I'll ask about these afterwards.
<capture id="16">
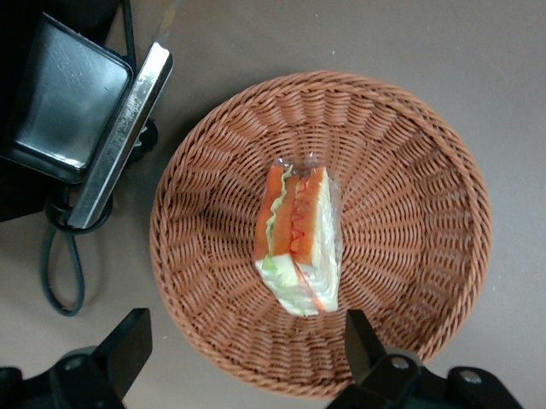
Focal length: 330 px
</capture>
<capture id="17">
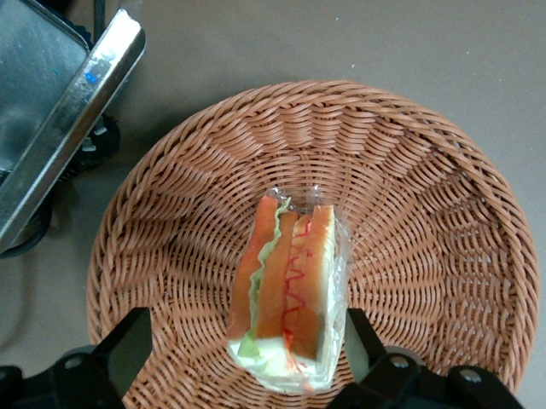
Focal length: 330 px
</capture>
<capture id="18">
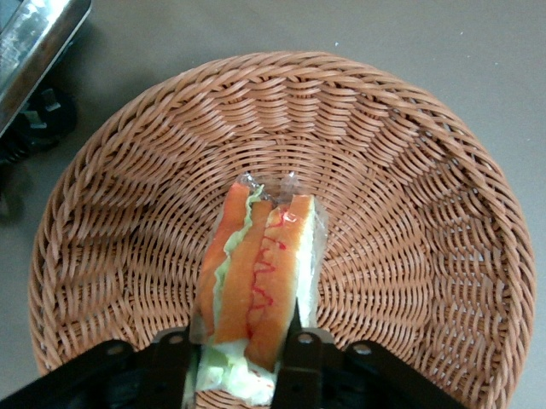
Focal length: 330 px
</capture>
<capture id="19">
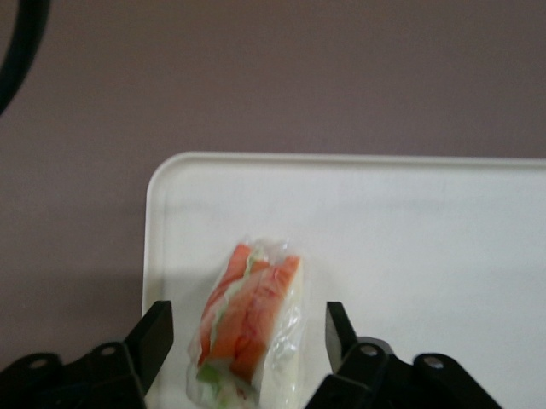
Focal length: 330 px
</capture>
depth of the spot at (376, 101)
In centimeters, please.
About 27.1 cm.
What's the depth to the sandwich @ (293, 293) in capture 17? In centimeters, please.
About 15.2 cm.
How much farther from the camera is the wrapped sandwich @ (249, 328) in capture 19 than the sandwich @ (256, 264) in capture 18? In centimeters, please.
2.7 cm.
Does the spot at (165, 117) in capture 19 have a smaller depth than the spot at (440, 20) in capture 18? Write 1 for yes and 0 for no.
0
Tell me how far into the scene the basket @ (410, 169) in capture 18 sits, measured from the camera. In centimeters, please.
About 21.2 cm.
